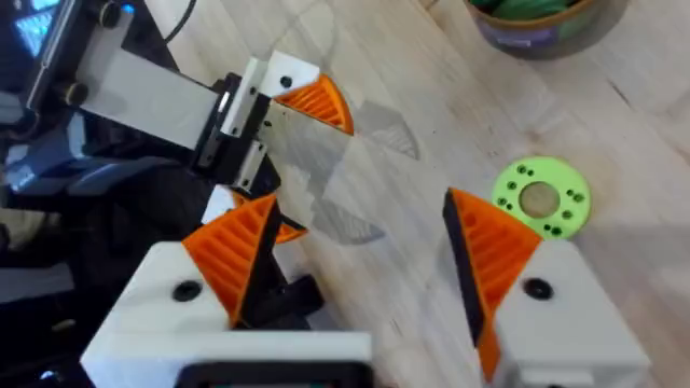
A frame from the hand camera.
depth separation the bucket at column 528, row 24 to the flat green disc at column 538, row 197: 0.073m.
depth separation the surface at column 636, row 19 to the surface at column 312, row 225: 0.156m.
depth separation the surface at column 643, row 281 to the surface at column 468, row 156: 0.080m.
